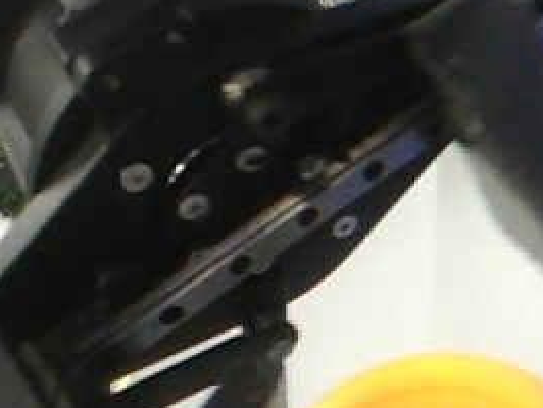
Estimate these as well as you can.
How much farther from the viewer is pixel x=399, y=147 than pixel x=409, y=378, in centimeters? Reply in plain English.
Seen from the camera, pixel x=399, y=147 lies further off than pixel x=409, y=378 by about 8.4cm.

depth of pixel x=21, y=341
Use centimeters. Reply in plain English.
The z-distance from the camera to pixel x=21, y=341 is 17.6cm.

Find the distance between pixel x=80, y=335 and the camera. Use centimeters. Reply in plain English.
Seen from the camera, pixel x=80, y=335 lies at a depth of 18.1cm.

